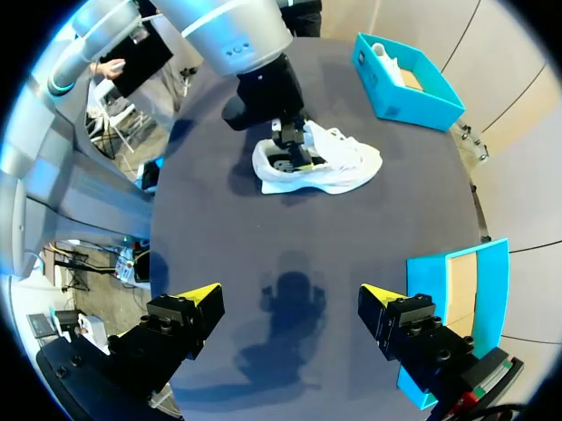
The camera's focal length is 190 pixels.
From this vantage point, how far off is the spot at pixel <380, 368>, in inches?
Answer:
Approximately 11.7 in.
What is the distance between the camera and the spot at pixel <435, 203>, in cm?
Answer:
The depth is 39.3 cm.
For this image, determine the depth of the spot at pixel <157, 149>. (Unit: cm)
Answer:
I'd estimate 145.2 cm.
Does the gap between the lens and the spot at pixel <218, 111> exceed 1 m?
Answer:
nope
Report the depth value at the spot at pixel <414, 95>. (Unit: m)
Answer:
About 0.344 m from the camera.
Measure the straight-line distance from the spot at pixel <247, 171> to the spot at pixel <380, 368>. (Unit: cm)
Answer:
Just about 59.3 cm.
